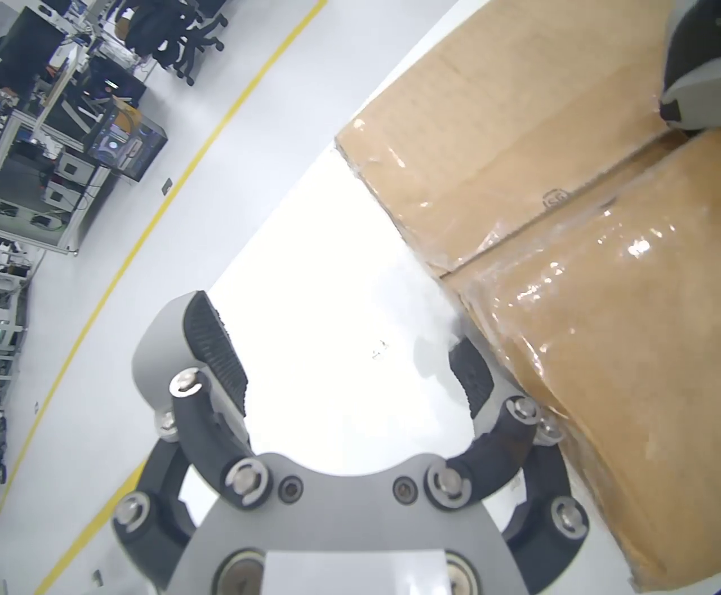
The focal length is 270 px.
Point (602,168) is less than 0.04 m from camera, true? True or false? -> False
Point (64,363) — depth? -> 2.19 m
Which is at less depth: point (564,41) or point (277,171)? -> Point (564,41)
